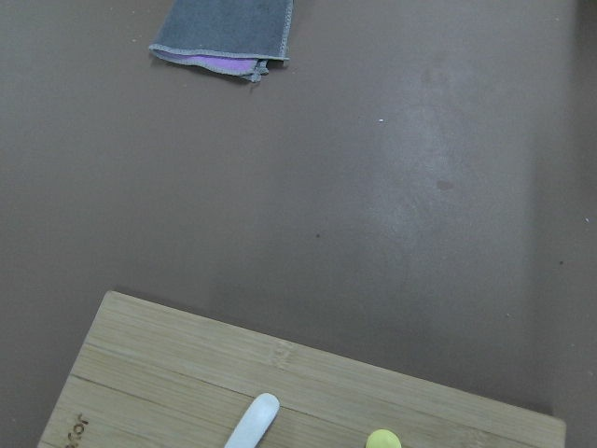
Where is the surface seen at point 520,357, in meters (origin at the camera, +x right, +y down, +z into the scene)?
(0.157, 0.096, 0.305)

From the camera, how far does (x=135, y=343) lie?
0.314 meters

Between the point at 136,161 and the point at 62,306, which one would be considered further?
the point at 136,161

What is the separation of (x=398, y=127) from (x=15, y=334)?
14.20 inches

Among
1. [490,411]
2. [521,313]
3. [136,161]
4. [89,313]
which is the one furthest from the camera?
[136,161]

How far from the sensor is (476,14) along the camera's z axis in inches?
16.70

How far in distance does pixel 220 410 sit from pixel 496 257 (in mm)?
233

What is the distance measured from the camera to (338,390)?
0.954 feet

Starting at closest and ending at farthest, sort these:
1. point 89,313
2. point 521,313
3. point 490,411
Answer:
point 490,411, point 521,313, point 89,313

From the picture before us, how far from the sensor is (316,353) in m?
0.301

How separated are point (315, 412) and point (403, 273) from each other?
0.398 feet

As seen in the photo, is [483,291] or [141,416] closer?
[141,416]

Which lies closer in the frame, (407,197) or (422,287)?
(422,287)

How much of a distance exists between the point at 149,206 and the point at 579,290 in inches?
13.71

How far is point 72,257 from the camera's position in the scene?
0.362 m

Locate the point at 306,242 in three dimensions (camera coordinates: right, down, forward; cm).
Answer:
(0.6, 1.6, 35.0)

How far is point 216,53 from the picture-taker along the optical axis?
421 millimetres

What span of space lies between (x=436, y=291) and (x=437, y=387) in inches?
2.81

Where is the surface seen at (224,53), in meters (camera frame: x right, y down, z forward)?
(-0.073, -0.165, 0.420)

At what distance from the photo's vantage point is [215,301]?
1.108 ft

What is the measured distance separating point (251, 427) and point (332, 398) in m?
0.057

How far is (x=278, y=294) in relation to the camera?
33.6 cm

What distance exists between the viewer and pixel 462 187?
1.174 feet
